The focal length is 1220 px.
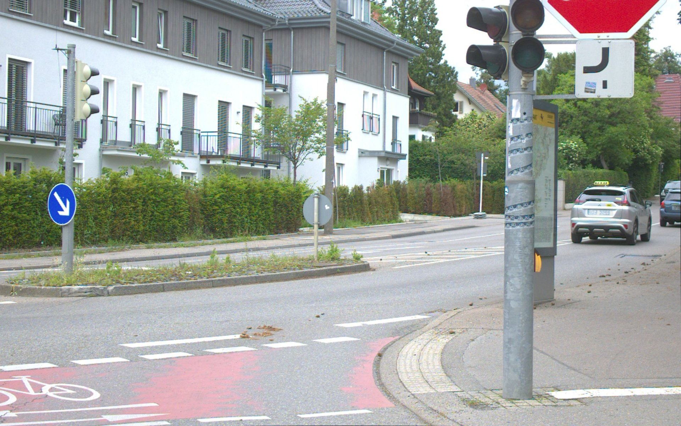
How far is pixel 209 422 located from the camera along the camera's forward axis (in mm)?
8116

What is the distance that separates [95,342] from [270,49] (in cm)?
4267

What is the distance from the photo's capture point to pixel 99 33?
41976mm

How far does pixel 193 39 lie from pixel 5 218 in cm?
1964

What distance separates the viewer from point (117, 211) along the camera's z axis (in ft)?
106

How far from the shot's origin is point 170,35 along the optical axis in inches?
1834

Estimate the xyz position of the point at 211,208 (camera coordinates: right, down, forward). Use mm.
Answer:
(-3750, -11, 35844)

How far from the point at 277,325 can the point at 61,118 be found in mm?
27864

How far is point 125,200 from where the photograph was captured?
32782 mm

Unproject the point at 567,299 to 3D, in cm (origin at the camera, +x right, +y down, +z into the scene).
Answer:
(308, 121, 1635)

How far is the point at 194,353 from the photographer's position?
11558 mm

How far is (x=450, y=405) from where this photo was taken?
8872 millimetres

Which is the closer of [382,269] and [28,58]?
[382,269]

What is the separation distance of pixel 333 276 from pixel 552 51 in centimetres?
1238

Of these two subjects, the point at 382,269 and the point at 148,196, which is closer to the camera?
the point at 382,269

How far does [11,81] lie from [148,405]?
1204 inches

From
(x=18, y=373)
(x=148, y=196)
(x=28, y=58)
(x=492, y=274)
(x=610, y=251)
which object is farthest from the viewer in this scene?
(x=28, y=58)

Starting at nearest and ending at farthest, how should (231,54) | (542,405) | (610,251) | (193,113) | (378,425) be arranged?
(378,425) → (542,405) → (610,251) → (193,113) → (231,54)

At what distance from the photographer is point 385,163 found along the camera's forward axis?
62.6 meters

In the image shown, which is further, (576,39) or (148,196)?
(148,196)

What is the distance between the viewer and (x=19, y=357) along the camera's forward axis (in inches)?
429

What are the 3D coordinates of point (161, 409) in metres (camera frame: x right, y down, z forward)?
(-1.25, 1.41, 8.56)

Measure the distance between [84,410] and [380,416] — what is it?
2075mm
